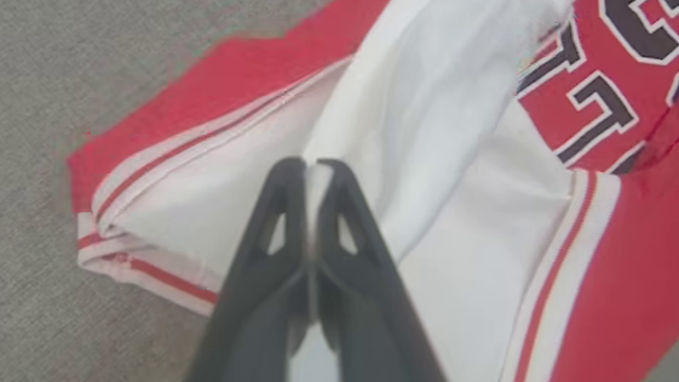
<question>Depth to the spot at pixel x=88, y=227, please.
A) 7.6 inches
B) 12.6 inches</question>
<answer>A</answer>
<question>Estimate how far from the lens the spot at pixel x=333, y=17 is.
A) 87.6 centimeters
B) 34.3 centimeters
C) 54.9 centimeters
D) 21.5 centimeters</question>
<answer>D</answer>
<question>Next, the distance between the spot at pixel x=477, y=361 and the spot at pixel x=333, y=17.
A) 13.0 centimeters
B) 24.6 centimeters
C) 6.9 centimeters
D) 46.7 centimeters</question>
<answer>A</answer>
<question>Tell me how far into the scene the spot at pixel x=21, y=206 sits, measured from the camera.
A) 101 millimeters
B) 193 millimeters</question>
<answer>B</answer>
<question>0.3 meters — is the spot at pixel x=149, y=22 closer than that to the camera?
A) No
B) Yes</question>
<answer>B</answer>
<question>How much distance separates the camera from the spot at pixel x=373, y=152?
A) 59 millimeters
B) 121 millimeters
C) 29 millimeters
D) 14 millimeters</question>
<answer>B</answer>
